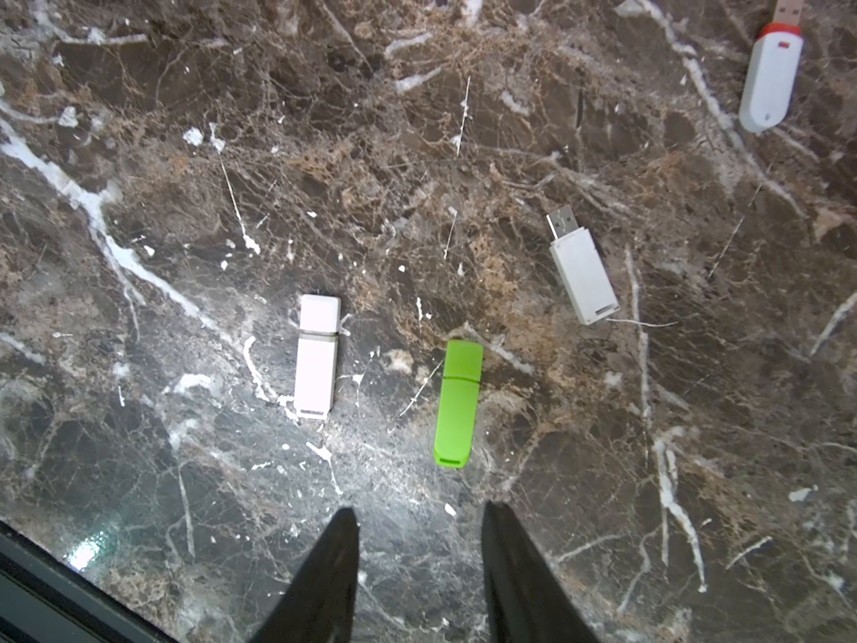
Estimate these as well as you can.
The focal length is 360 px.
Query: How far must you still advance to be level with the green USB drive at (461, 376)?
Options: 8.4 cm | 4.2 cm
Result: 8.4 cm
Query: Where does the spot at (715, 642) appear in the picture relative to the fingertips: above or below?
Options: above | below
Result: below
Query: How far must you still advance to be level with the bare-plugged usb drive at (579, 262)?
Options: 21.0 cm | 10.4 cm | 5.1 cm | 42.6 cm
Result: 10.4 cm
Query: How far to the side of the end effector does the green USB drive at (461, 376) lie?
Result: 1.8 cm to the right.
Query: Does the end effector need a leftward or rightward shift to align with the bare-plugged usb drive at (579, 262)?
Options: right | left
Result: right
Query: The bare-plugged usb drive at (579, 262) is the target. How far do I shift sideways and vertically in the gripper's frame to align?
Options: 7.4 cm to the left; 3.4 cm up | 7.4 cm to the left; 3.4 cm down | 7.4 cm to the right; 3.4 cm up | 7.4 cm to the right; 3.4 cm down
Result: 7.4 cm to the right; 3.4 cm up
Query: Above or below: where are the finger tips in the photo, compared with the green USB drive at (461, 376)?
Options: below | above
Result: below
